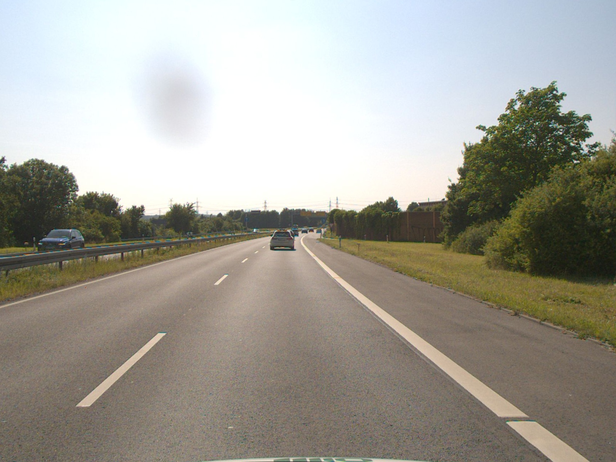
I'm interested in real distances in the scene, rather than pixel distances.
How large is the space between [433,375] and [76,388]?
3.70m

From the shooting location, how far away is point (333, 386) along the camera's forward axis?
6.25 m

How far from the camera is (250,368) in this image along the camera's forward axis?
7.02 m

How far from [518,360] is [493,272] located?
1704cm

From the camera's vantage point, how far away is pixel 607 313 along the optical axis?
39.2 feet

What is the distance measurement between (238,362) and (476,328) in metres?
4.58

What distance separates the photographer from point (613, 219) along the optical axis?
2162 cm

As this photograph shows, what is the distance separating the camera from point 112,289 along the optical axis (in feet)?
53.6

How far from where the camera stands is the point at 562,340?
9.25 m

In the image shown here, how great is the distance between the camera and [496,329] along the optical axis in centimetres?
1020

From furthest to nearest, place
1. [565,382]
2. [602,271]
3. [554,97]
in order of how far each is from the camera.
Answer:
[554,97] > [602,271] > [565,382]

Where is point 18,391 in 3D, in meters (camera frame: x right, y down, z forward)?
(-2.77, 1.46, 5.88)

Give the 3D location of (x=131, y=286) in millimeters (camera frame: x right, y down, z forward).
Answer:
(-4901, 1473, 17117)

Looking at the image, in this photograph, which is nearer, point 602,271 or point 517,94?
point 602,271

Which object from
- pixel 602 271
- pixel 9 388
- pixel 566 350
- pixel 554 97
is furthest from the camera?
pixel 554 97

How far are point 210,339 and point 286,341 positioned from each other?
1.10 metres

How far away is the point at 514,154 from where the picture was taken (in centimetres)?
3275

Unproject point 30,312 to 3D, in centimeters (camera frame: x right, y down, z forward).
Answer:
(-519, 146, 1150)

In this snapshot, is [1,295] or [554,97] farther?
[554,97]

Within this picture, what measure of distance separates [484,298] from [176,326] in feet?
23.6

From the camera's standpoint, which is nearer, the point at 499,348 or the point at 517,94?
the point at 499,348

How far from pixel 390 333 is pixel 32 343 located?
5.17 meters

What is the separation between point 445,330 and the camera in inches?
391
